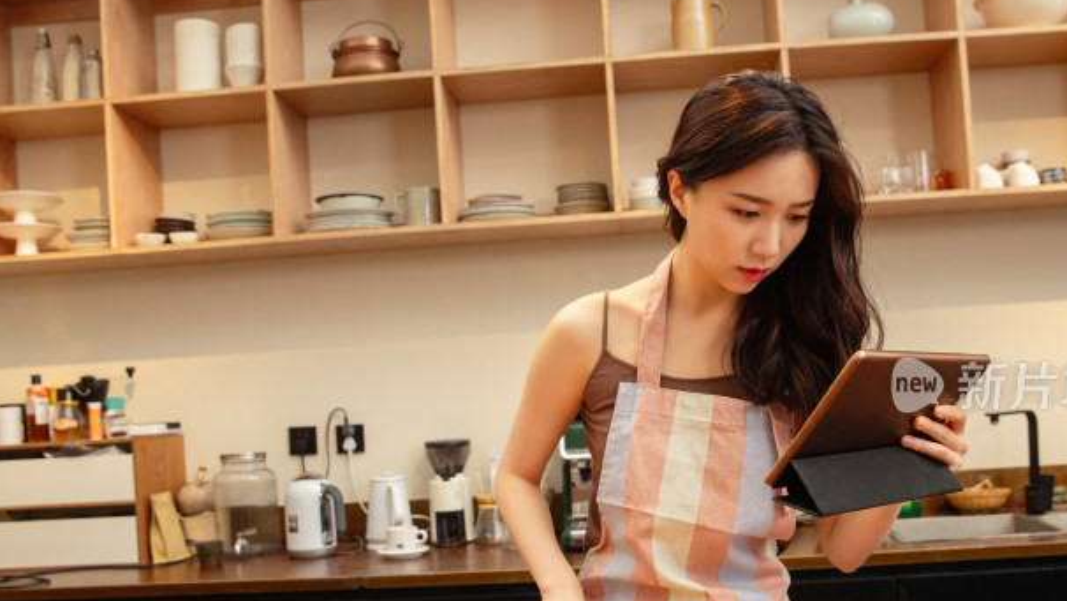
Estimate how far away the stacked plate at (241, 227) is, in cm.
304.7
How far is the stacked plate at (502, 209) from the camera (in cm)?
295.9
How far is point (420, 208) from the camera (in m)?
3.00
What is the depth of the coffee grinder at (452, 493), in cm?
304.3
